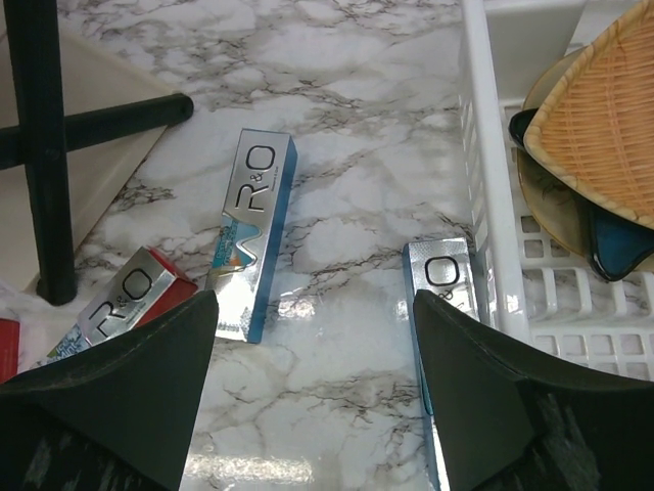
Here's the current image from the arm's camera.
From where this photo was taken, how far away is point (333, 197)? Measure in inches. About 15.0in
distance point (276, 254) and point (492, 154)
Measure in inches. About 8.6in
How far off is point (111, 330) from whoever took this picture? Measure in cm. About 33.1cm
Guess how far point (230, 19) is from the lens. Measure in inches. About 17.7in
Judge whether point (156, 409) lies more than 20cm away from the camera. No
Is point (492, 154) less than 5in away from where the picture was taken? No
